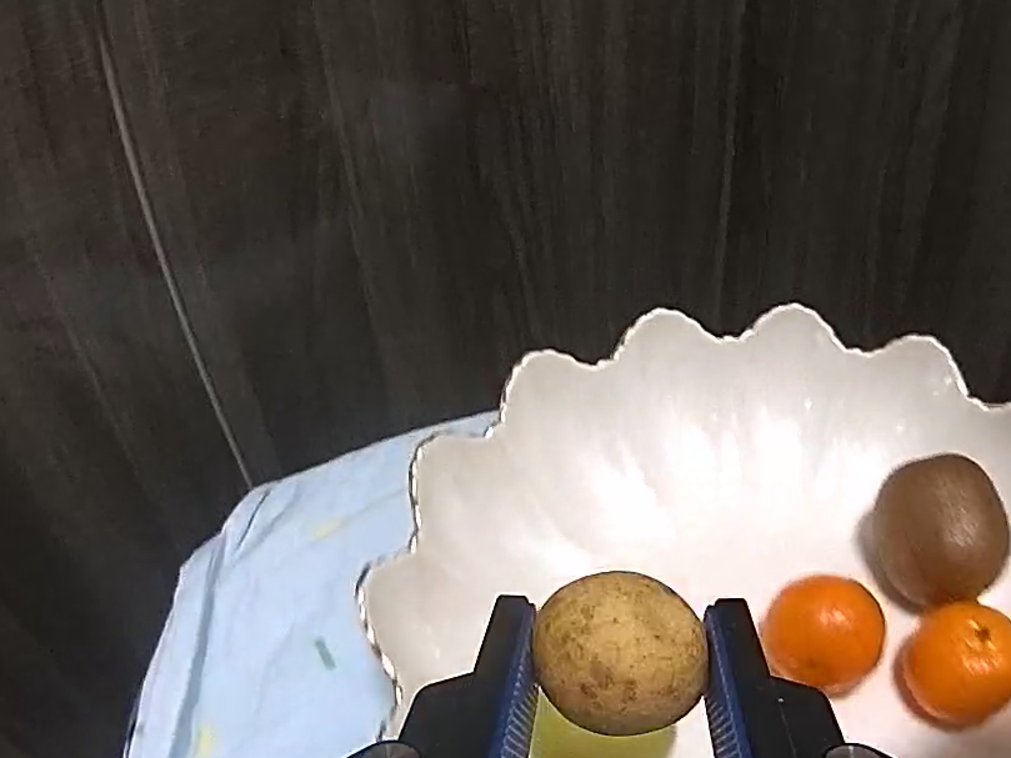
What width must the gripper clear to close on the small tan fruit at (x=617, y=649) in cm? Reply in plain English.
Edge to edge, the small tan fruit at (x=617, y=649) spans 2.5 cm.
please estimate depth for the kiwi at (x=937, y=532)
In cm, please. Reply in plain English.
Looking through the camera, the kiwi at (x=937, y=532) is about 27.3 cm away.
Which is the more faraway one, the white scalloped bowl or the small tan fruit at (x=617, y=649)? Reply in plain English.
From the camera's viewpoint, the farther of the white scalloped bowl and the small tan fruit at (x=617, y=649) is the white scalloped bowl.
